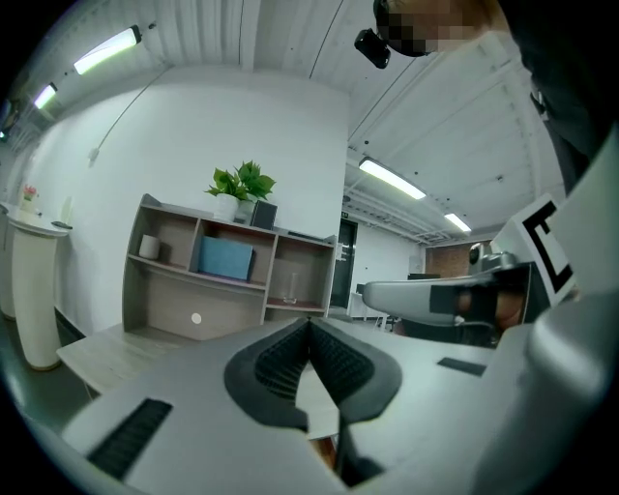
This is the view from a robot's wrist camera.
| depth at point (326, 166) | 0.8m |
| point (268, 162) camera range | 0.7m |
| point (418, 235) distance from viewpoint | 4.0m |
